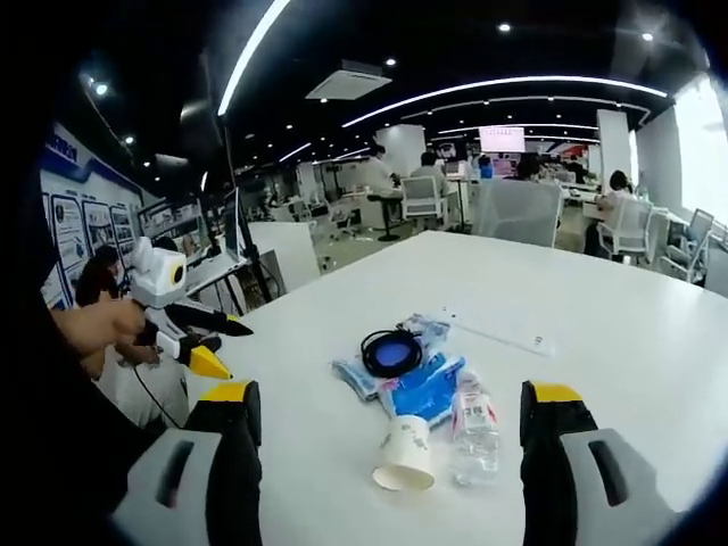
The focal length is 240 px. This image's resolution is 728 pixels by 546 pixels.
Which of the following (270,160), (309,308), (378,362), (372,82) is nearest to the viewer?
(378,362)

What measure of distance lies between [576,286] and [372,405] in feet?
2.090

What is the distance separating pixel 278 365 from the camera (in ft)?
1.512

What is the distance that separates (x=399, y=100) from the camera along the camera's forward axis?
369.0 centimetres

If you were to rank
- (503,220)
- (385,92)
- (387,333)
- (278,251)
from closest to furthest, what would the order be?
(387,333), (503,220), (278,251), (385,92)

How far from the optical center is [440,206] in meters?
3.078

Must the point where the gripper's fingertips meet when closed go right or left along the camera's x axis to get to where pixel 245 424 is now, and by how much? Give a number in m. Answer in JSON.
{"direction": "left", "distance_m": 0.065}

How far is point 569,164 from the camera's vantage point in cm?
383.4

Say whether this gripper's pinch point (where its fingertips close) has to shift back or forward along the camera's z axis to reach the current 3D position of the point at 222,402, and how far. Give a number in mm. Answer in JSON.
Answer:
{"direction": "back", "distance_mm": 53}

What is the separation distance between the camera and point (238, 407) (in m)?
0.075

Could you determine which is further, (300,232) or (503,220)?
(300,232)

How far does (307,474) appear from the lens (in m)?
0.238

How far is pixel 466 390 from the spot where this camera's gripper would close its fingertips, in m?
0.220

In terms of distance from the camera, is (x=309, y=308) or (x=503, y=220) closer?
(x=309, y=308)

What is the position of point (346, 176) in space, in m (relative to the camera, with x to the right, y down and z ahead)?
(-0.881, -2.406, 5.329)

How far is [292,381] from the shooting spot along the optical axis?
1.361 feet

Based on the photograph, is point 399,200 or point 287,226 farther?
point 399,200

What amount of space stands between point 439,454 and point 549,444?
24.9 cm

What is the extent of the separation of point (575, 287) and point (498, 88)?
4.698 metres

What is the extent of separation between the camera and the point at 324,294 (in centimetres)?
74.1

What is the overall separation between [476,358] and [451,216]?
3599 mm

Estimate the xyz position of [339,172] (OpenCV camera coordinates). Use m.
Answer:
(-1.052, -2.536, 5.320)

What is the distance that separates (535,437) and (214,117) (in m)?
0.816

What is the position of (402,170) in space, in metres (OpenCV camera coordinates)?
(0.420, -2.425, 5.020)

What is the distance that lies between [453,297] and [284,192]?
6.055 meters

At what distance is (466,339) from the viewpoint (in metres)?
0.456

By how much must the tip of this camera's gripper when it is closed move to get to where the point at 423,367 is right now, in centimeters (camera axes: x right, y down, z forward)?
(5.7, 9.7, 25.6)
